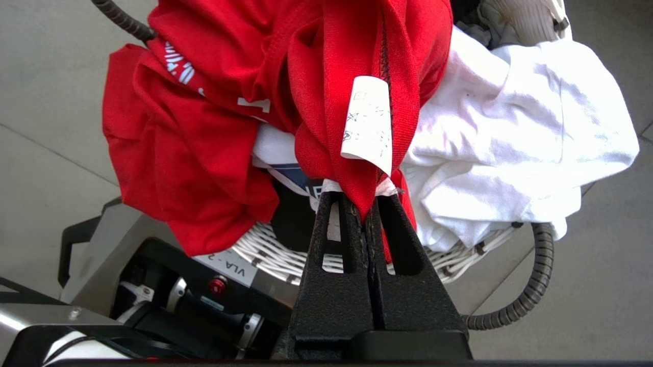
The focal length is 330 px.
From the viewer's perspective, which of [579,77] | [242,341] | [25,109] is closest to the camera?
[579,77]

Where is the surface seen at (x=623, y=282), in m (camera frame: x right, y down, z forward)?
(0.560, 0.190, 0.633)

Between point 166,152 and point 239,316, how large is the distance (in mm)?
433

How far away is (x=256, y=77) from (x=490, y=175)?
0.187m

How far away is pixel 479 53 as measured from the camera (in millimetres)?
234

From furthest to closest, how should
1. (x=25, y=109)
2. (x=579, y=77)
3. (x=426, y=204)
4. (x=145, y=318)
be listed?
(x=25, y=109)
(x=145, y=318)
(x=426, y=204)
(x=579, y=77)

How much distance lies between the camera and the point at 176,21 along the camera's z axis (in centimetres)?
23.0

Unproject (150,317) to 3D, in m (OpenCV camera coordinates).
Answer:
(-0.257, 0.194, 0.479)

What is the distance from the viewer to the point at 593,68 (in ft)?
0.716

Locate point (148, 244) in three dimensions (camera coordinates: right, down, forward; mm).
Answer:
(-290, 99, 533)

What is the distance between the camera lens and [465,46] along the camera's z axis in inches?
9.28

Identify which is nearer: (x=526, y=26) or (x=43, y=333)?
(x=526, y=26)

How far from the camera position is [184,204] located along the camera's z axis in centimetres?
32.3

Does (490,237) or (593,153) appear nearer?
(593,153)

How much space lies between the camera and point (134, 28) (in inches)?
11.20

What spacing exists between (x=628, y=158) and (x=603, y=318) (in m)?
0.633

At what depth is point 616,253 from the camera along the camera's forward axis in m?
0.613

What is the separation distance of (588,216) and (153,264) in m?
0.786

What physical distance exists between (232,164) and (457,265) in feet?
0.721

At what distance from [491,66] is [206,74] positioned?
203mm

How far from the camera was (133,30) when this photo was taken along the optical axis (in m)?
0.285

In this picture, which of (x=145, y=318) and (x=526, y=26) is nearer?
(x=526, y=26)

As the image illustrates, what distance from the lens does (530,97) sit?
229 mm
